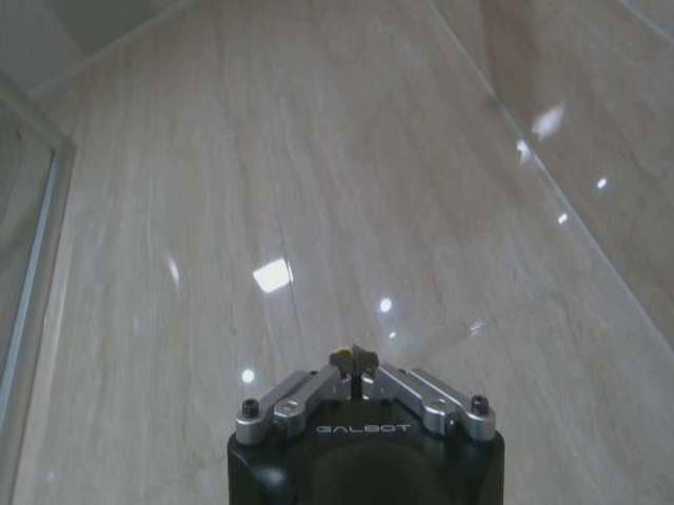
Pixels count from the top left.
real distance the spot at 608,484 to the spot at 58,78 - 226 cm
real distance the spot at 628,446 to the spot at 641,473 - 3 cm
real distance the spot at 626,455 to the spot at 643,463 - 2 cm
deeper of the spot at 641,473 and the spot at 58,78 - The spot at 58,78
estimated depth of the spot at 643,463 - 54 cm
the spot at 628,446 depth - 55 cm
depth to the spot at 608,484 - 54 cm
